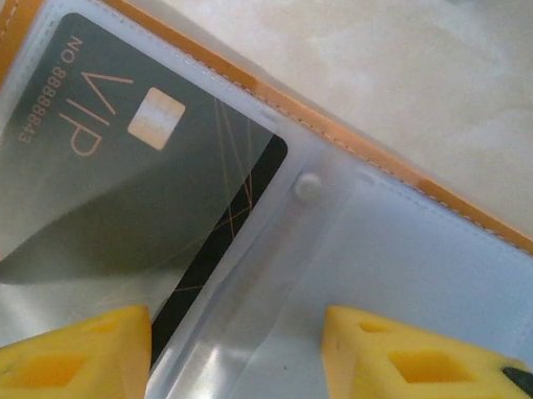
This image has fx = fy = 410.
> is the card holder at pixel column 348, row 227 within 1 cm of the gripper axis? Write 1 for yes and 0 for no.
0
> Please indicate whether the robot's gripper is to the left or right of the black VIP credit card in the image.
right
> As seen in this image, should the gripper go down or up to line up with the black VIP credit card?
up
